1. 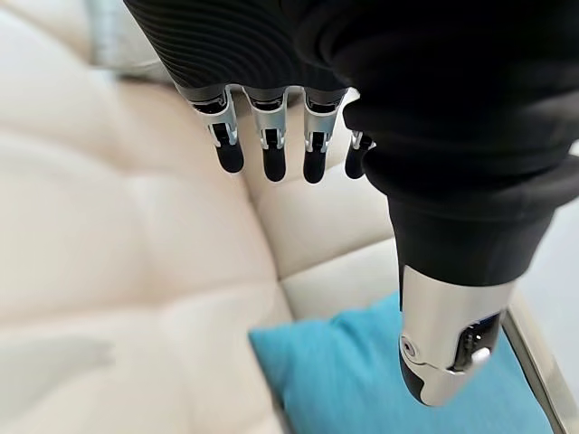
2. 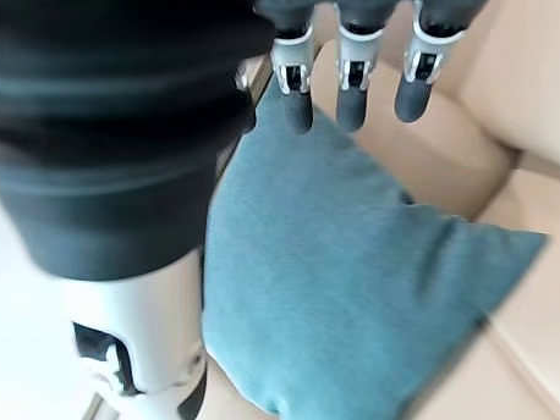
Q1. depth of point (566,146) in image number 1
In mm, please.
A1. 50 mm

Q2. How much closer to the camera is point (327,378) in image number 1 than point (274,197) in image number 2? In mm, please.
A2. 80 mm

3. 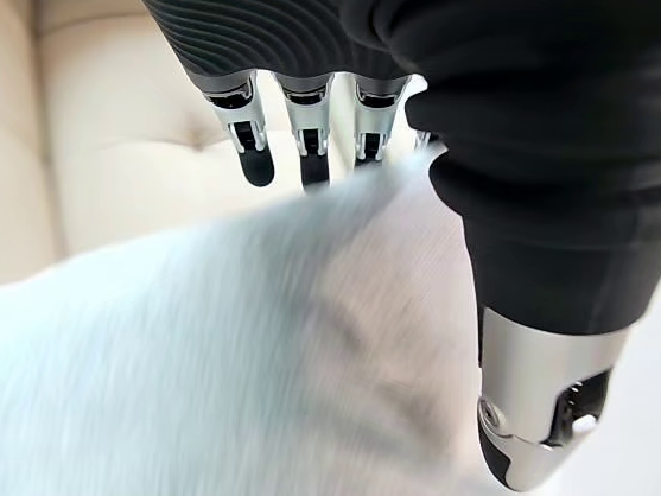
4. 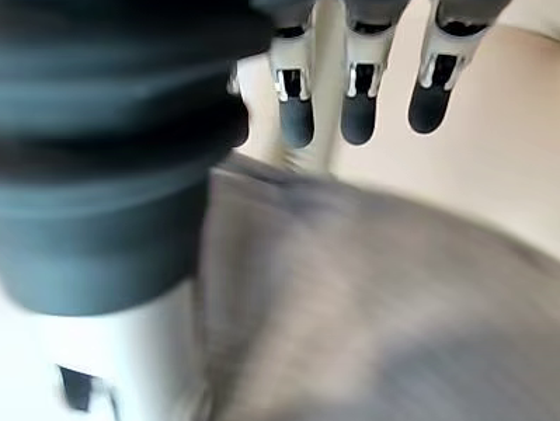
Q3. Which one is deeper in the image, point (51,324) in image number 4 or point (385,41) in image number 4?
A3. point (385,41) in image number 4

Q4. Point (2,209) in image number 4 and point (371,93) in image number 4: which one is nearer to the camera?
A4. point (2,209) in image number 4

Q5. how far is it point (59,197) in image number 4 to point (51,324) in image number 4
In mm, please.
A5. 26 mm

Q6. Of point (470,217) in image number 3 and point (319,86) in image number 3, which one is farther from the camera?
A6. point (319,86) in image number 3

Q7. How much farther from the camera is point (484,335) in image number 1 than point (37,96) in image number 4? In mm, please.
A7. 24 mm

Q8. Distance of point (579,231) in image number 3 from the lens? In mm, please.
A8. 52 mm

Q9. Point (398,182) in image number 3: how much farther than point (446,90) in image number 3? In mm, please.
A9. 88 mm

